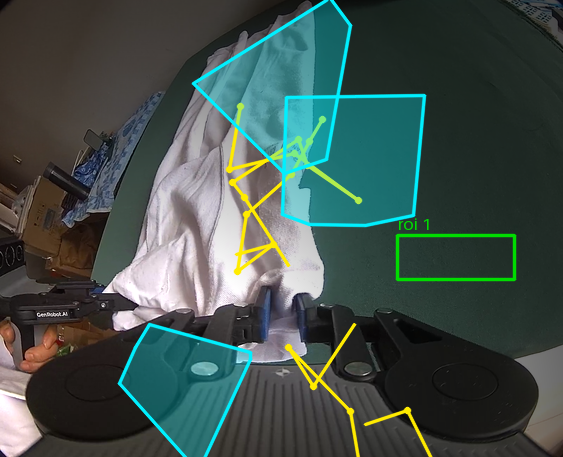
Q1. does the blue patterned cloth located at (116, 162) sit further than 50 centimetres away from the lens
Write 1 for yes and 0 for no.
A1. 1

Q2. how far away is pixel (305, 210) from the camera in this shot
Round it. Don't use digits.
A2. Eighteen centimetres.

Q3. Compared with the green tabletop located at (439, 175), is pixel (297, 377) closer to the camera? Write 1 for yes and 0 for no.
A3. 1

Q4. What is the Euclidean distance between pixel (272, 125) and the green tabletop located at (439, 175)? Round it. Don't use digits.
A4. Sixteen centimetres.

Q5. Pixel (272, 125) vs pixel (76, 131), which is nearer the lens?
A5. Pixel (272, 125).

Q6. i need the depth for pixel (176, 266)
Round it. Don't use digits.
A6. Twenty centimetres.

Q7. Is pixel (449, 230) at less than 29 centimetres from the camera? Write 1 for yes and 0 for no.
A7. 1

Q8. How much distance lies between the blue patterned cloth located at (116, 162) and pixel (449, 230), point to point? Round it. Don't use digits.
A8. Seventy-eight centimetres.

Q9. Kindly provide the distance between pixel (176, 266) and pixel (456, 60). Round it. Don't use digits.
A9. Thirty-two centimetres.

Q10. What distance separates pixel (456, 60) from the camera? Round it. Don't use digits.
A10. Seventeen centimetres.

